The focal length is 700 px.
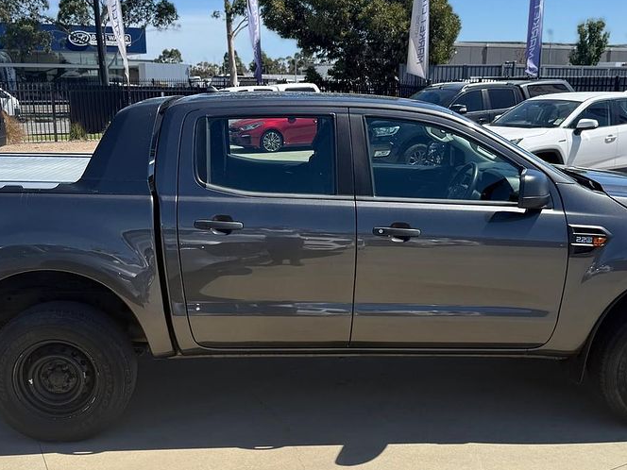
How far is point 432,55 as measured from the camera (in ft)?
98.7

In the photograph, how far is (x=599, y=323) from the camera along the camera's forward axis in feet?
12.3

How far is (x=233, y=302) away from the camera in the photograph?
3595 mm

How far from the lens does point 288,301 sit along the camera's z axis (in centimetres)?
361

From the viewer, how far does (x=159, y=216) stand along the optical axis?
3.53m

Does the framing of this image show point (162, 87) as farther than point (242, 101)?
Yes

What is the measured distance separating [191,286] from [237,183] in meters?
0.60

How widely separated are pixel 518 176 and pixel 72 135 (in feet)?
64.3

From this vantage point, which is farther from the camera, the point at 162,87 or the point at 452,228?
the point at 162,87

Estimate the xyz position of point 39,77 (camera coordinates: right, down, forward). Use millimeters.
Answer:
(-19618, -11237, 49825)

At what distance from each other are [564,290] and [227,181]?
73.0 inches

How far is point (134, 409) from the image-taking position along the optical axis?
414 centimetres

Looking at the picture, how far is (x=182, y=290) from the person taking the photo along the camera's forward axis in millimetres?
3556

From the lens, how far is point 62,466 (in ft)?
11.5

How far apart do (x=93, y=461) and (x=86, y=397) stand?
13.0 inches

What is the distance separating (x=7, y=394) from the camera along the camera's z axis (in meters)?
3.57

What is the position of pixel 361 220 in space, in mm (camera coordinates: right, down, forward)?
(243, -74, 3571)

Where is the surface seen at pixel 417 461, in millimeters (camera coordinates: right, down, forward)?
(533, 1156, 3563)

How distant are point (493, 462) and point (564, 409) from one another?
85cm

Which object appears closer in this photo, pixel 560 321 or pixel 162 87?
pixel 560 321

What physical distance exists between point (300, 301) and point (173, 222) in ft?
2.52
